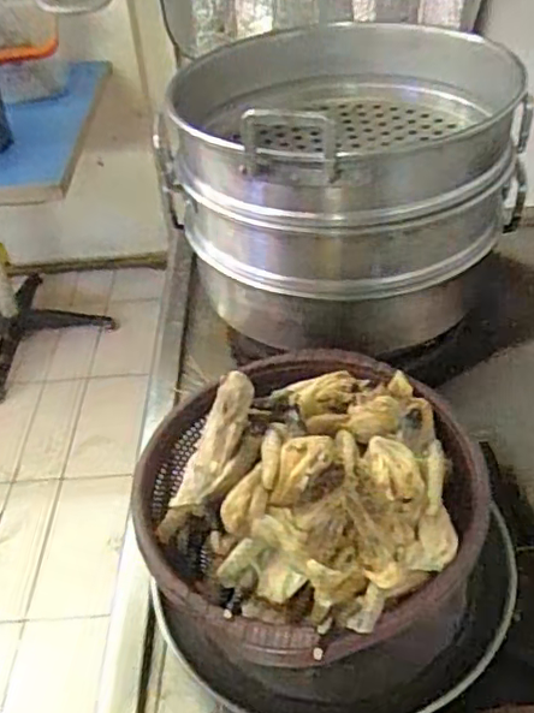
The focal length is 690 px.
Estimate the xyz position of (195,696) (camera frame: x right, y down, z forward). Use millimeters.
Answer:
(-66, 313, 641)

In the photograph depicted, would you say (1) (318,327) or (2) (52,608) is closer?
(1) (318,327)

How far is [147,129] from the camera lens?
2586mm

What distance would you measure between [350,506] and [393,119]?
654mm

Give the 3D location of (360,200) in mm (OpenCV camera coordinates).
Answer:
(97, -163, 716)

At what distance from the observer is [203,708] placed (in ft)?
2.09

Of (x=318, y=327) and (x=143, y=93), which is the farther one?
(x=143, y=93)

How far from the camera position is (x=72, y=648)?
1.57m

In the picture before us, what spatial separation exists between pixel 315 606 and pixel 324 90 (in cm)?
78.4

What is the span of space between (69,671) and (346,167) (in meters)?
1.34

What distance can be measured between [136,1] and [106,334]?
1.15 m

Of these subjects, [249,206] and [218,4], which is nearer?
[249,206]

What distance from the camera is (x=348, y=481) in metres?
0.56

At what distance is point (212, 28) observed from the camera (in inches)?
93.78

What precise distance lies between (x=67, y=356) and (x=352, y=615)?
1996 millimetres

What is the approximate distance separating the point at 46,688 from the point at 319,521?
1.28 metres

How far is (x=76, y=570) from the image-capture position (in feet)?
5.61

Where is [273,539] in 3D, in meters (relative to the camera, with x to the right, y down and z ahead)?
(0.005, 0.140, 0.532)

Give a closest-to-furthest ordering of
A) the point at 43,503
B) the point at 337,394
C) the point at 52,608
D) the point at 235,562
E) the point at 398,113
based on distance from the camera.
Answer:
1. the point at 235,562
2. the point at 337,394
3. the point at 398,113
4. the point at 52,608
5. the point at 43,503

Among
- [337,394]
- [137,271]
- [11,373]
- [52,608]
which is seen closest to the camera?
[337,394]

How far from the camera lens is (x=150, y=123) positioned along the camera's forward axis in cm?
259.1

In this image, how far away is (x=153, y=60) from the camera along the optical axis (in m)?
2.49

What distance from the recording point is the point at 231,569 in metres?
0.56
